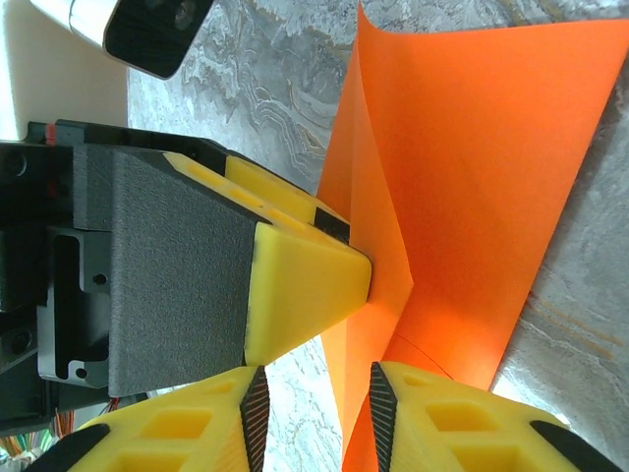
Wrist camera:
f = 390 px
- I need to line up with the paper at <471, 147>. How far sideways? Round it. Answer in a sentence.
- Measured left/right from the fingertips, the paper at <471, 147> sits 4 centimeters to the right.
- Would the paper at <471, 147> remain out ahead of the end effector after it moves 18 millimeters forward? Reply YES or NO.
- YES
